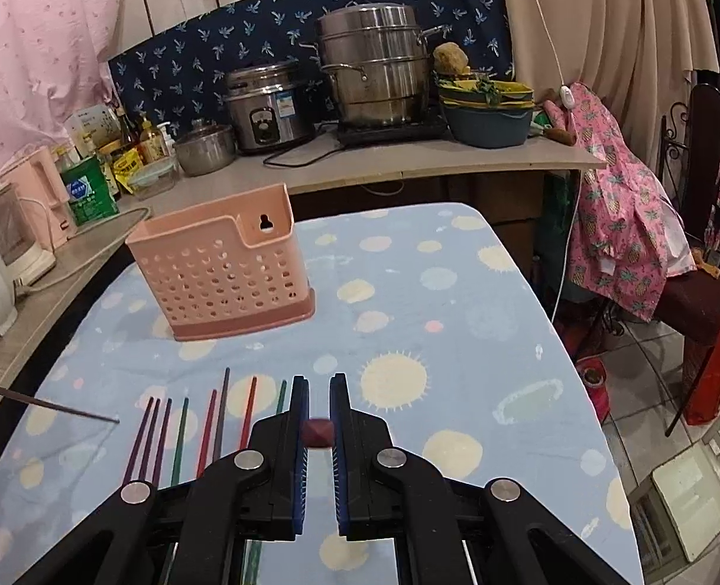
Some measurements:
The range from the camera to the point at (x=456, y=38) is 949 millimeters.
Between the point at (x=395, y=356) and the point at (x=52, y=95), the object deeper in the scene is the point at (x=52, y=95).
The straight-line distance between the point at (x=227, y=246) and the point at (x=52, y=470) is 335 millimeters.
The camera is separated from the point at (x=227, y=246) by 353 millimeters.
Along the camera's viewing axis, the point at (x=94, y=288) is 581 millimeters out.
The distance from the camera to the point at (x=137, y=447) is 294 millimeters.
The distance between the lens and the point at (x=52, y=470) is 264 millimeters.
